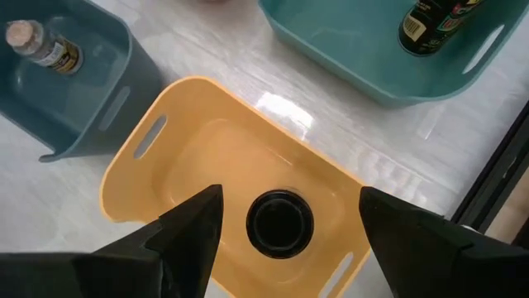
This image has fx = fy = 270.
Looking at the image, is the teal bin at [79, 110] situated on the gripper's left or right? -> Left
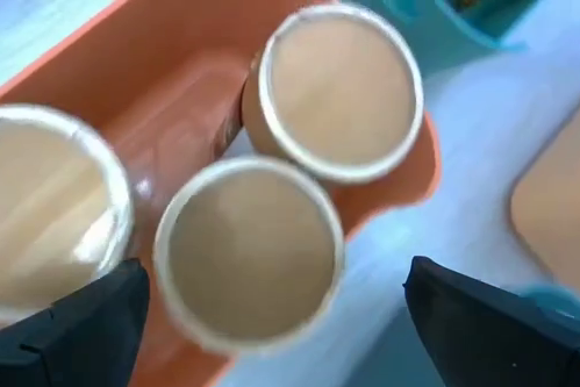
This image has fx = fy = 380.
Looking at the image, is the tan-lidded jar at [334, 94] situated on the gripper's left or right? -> Right
